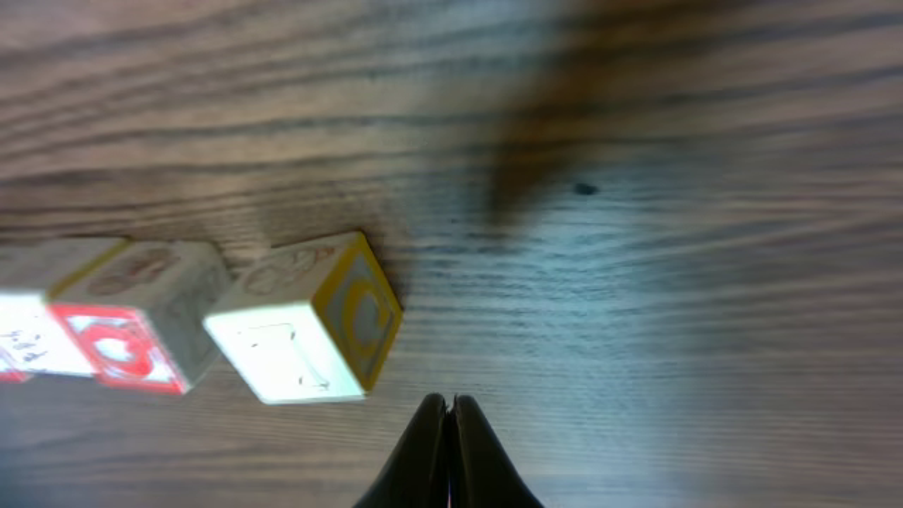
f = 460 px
Query: Does the width of the numbered block seen at (302, 323) exceed 2 cm? Return a boolean.
Result: True
Query: i need the depth for the numbered block seen at (302, 323)
(Unit: cm)
Result: 9.6 cm.
